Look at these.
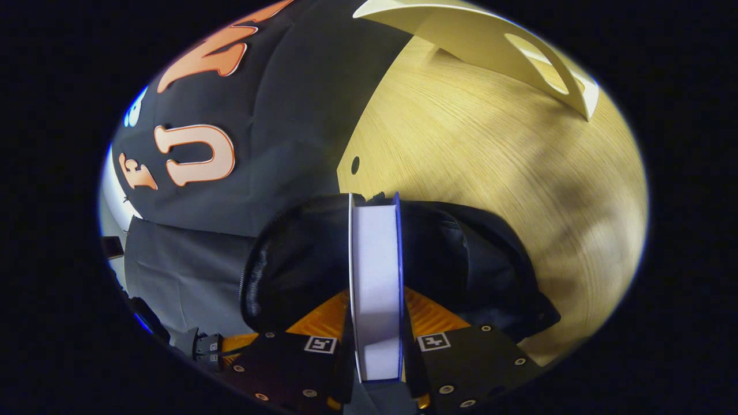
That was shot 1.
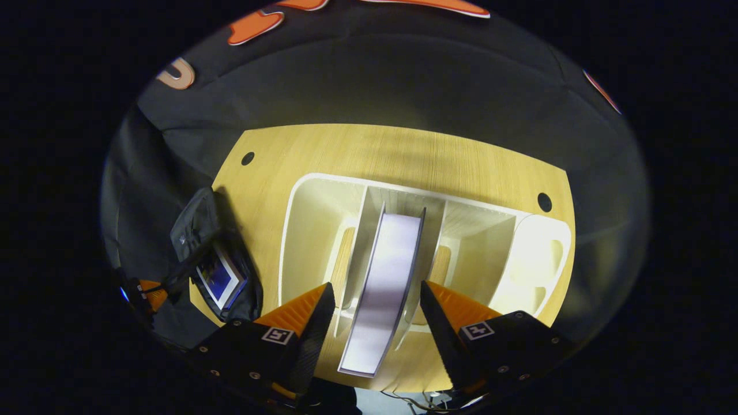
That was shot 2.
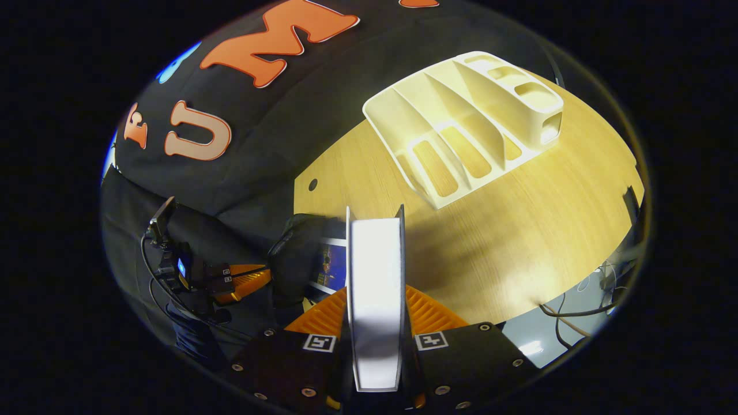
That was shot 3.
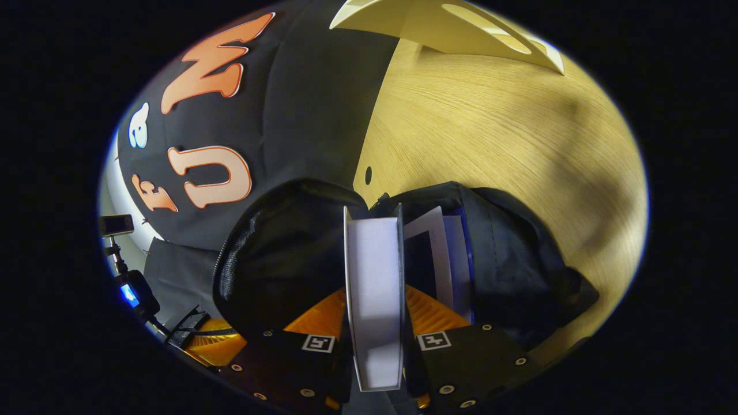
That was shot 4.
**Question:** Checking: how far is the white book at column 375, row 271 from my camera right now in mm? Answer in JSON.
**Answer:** {"result_mm": 115}

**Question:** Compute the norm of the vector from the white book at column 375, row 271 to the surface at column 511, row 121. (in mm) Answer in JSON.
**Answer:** {"result_mm": 192}

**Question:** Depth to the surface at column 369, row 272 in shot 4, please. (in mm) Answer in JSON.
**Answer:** {"result_mm": 115}

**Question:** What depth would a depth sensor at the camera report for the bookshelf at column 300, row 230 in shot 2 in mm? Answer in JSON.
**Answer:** {"result_mm": 221}

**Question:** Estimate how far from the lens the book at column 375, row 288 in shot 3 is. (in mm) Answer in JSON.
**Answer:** {"result_mm": 114}

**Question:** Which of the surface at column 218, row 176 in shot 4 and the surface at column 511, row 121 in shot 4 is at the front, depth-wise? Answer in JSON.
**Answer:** {"result": "surface at column 511, row 121 in shot 4"}

